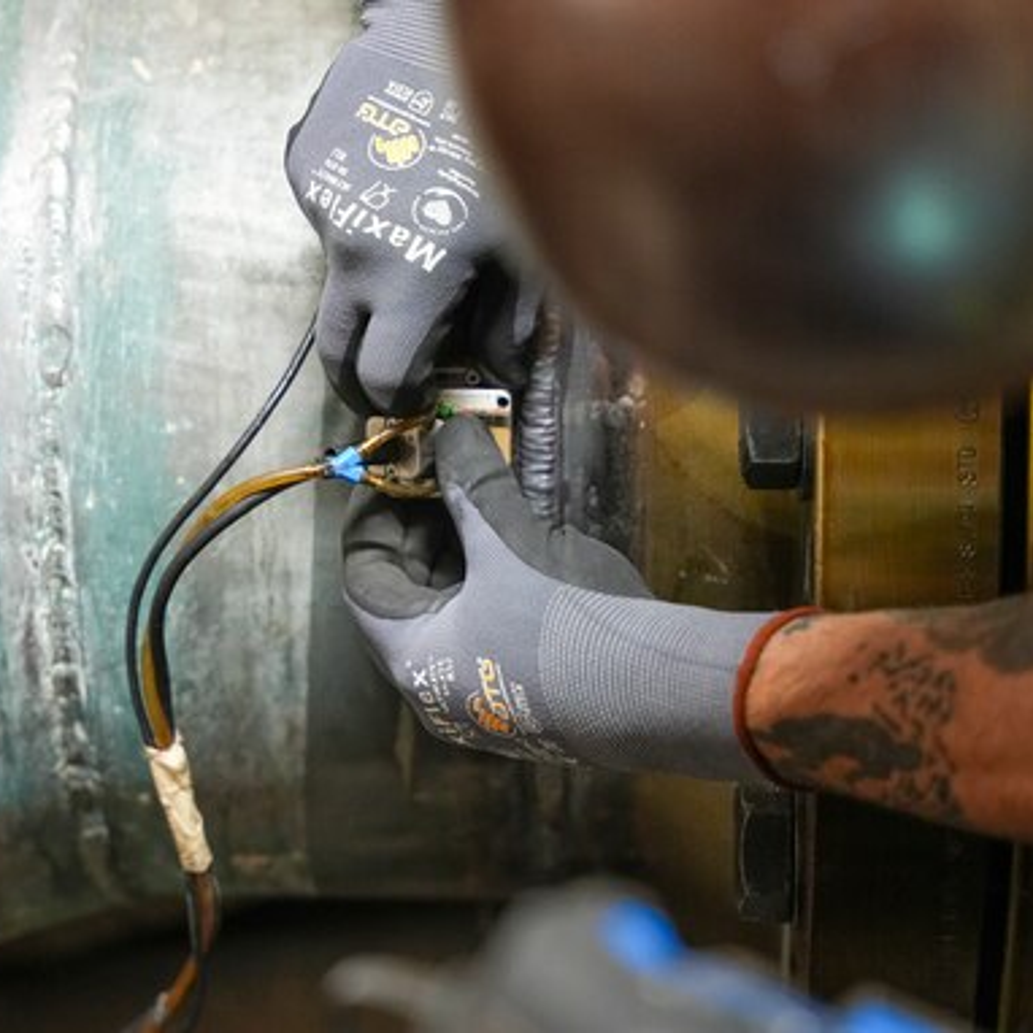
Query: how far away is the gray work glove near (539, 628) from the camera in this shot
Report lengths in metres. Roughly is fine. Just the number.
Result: 1.01
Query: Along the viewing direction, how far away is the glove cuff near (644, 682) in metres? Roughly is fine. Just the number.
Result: 0.98
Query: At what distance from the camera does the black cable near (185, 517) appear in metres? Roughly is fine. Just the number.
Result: 1.06
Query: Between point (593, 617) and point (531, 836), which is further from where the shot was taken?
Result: point (531, 836)
